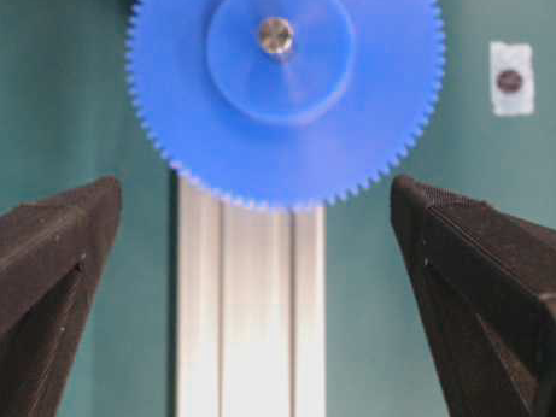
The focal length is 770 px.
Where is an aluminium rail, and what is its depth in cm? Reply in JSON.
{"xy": [250, 327], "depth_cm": 33.2}
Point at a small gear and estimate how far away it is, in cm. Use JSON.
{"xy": [286, 54], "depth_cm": 27.7}
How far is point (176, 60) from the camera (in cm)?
30.0
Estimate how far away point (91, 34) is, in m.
0.362
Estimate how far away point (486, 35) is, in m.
0.344
